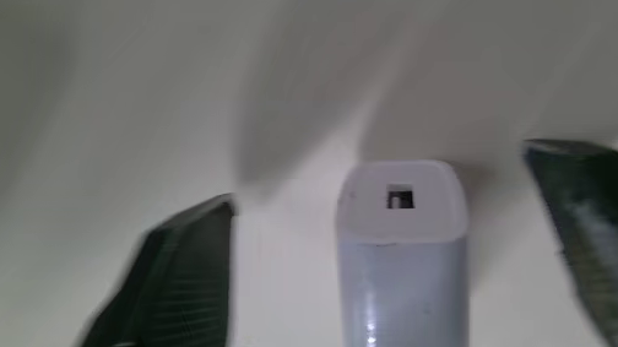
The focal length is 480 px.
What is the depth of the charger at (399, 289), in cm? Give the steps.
Physical size: about 2.3 cm
Edges: (340, 291), (467, 288)
Apparent size = sqrt((467 - 340)^2 + (291 - 288)^2) = 127 px
Depth = focal length * physical size / apparent size = 480 * 2.3 / 127 = 8.7 cm
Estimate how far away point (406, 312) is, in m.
0.085
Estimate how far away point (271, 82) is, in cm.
10.8
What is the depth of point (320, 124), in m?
0.110
